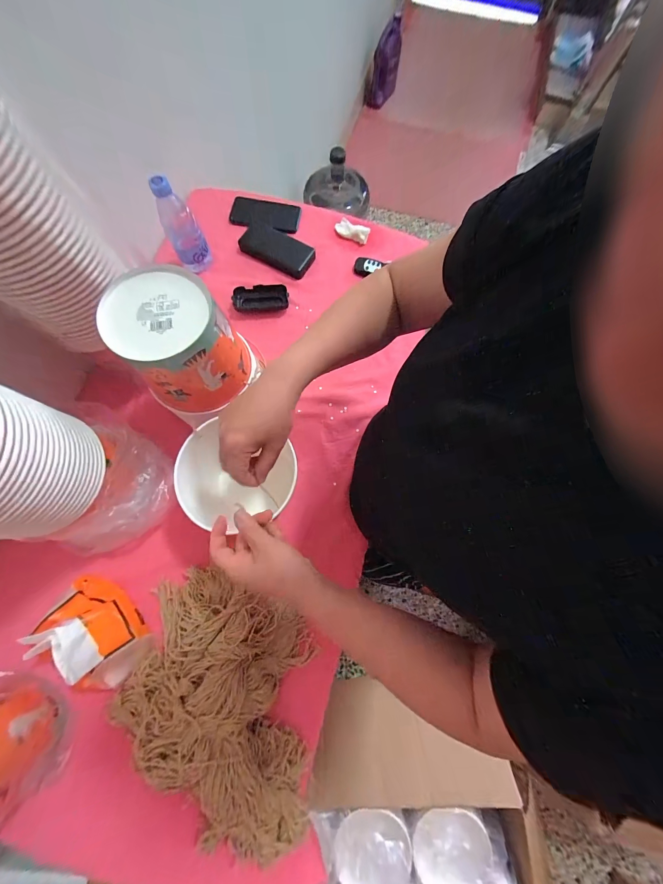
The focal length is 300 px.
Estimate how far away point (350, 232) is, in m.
0.676
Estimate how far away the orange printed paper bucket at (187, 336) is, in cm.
41.8
